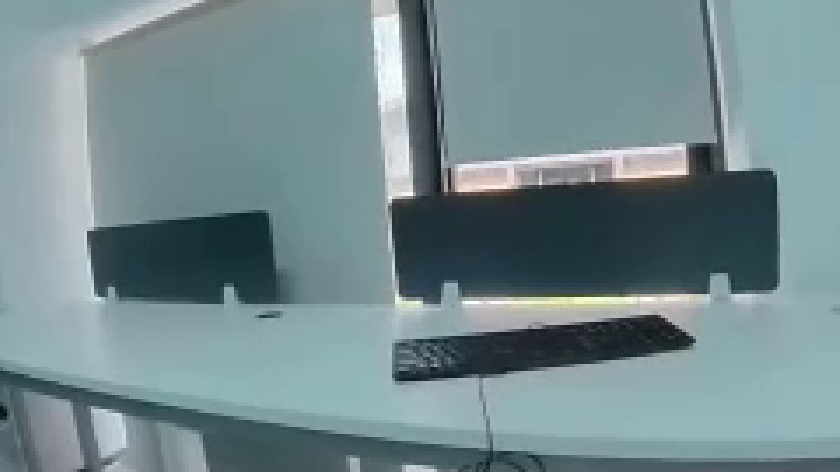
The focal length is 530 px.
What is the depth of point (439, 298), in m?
1.155
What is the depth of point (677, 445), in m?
0.470
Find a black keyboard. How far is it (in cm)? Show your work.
Pixel: (638, 337)
Edges: (392, 363), (688, 333)
Size in pixels = √((688 - 392)² + (363 - 333)²) = 298 px
True size ≈ 44.0 cm
Depth = focal length × true size / size in pixels = 530 × 44.0 / 298 = 78.3 cm
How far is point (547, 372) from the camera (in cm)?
69.1
